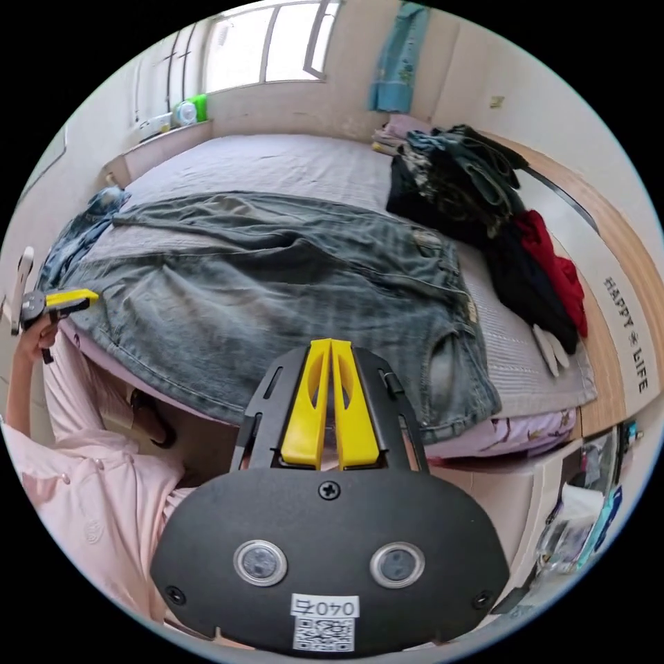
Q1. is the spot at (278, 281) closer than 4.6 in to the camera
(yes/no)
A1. No

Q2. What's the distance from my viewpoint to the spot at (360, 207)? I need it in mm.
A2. 409 mm

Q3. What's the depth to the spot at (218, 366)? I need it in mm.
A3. 205 mm

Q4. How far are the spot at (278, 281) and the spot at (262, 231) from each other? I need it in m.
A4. 0.125 m

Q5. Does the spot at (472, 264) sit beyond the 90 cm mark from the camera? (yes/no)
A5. No

